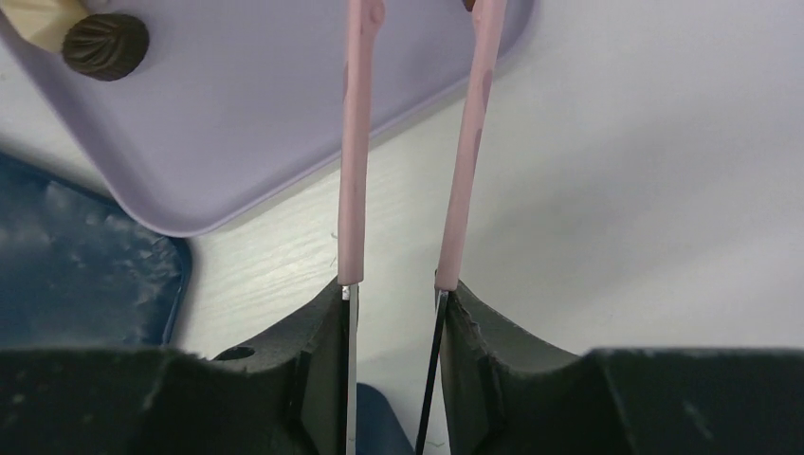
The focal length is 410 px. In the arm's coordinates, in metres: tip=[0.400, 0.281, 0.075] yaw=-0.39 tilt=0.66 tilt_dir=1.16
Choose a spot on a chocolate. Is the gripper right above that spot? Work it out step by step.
Chocolate: pixel (104, 47)
Where the gripper would land: (395, 231)
Gap right in the image ≈ -0.132 m
Gap up in the image ≈ 0.090 m
Image right, in the arm's axes = (cos(yaw), sin(yaw)) = (cos(-0.39), sin(-0.39)) = (0.925, -0.380)
Image up, in the arm's axes = (-sin(yaw), cos(yaw)) = (0.380, 0.925)
Move = gap right × image right + gap up × image up = -0.132 × (0.925, -0.380) + 0.090 × (0.380, 0.925) = (-0.088, 0.133) m
Target = tip + move = (0.400, 0.281) + (-0.088, 0.133) = (0.312, 0.414) m
Distance to move = √((-0.088)² + 0.133²) = 0.159 m
Lined up (within 0.02 m)? 0.159 ≥ 0.02, so no
